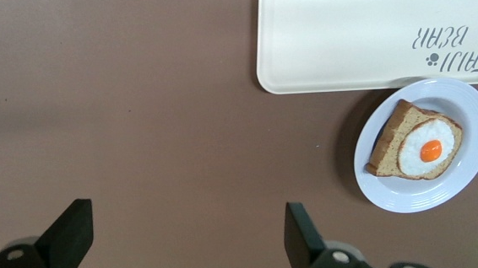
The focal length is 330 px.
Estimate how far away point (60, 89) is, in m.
0.423
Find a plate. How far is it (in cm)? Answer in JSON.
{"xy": [450, 96], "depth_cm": 46.5}
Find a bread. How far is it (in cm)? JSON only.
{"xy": [394, 151], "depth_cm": 46.4}
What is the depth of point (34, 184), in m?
0.456
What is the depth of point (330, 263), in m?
0.102
